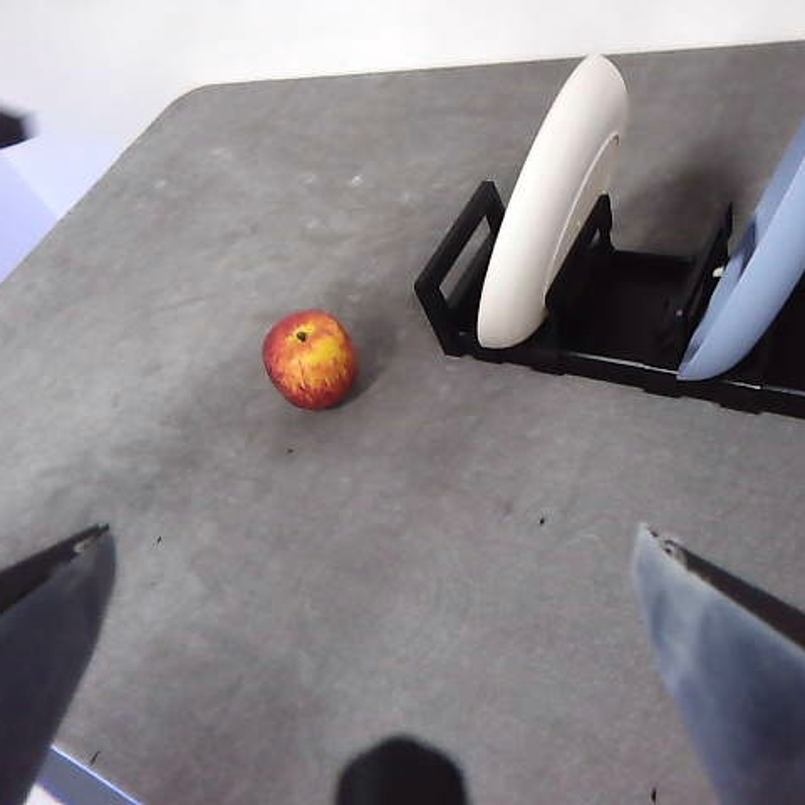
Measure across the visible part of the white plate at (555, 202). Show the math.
Real span: about 17.9 cm
Opposite edges: (487, 348), (615, 67)
Apparent span = sqrt((615 - 487)^2 + (348 - 67)^2) = 309 px
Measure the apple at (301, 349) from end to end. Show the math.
Real span: about 7.9 cm
Opposite edges: (275, 323), (346, 394)
Apparent span = sqrt((346 - 275)^2 + (394 - 323)^2) = 100 px
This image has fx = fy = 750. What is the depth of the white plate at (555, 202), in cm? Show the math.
Distance from the camera = focal length * real span / apparent span = 750 * 17.9 / 309 = 43.4 cm
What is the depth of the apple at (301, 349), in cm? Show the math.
Distance from the camera = focal length * real span / apparent span = 750 * 7.9 / 100 = 59.2 cm
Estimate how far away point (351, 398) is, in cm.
60.8
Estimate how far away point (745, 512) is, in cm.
44.1
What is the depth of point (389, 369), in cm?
61.3
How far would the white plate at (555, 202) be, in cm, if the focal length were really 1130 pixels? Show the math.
Distance from the camera = focal length * real span / apparent span = 1130 * 17.9 / 309 = 65.5 cm
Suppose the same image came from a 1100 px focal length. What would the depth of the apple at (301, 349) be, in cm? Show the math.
Distance from the camera = focal length * real span / apparent span = 1100 * 7.9 / 100 = 86.9 cm
